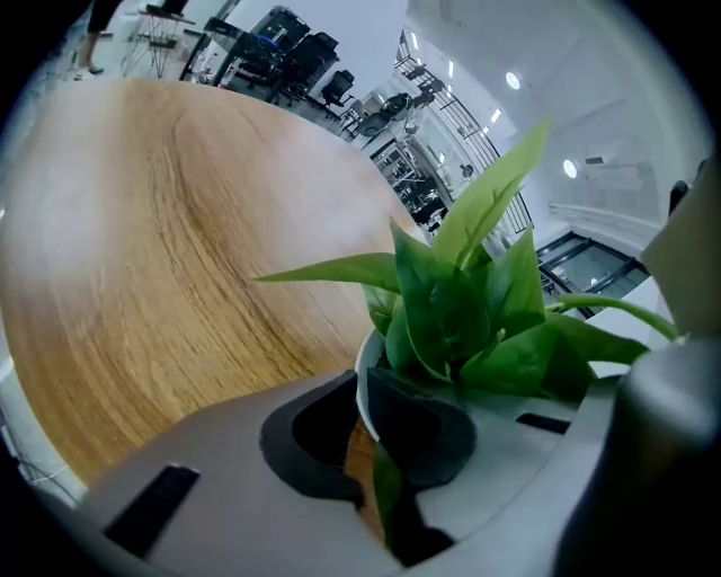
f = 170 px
**From where this photo was taken, how far away is the surface at (325, 139) (m)? Use a full sentence.**
The picture puts the surface at (325, 139) at a depth of 0.39m.

**How far into the scene is the surface at (453, 150), counting from the camera (m)? Use a full sentence.**
By my estimate, the surface at (453, 150) is 4.43m from the camera.

**what depth is the surface at (464, 148) at
[m] Use a full sentence.**
The distance between the lens and the surface at (464, 148) is 4.20m.

**Please tell me the depth of the surface at (399, 187) as seen from the camera. [m] Tell me briefly.**
The surface at (399, 187) lies at roughly 4.24m from the camera.

